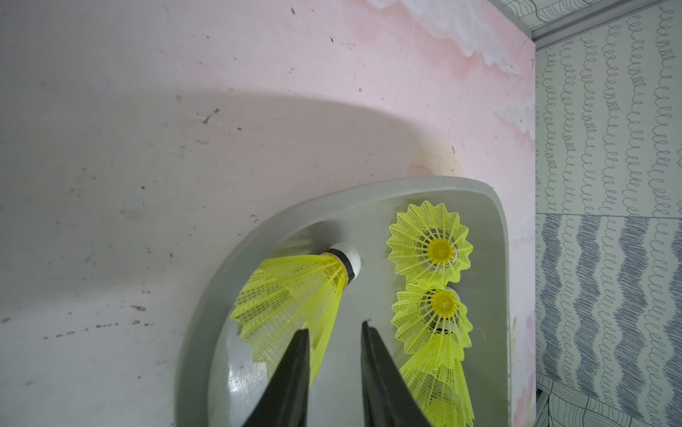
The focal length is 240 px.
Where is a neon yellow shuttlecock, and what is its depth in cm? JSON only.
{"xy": [429, 245], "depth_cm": 20.0}
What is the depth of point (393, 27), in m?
0.21
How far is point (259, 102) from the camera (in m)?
0.14
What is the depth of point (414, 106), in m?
0.23
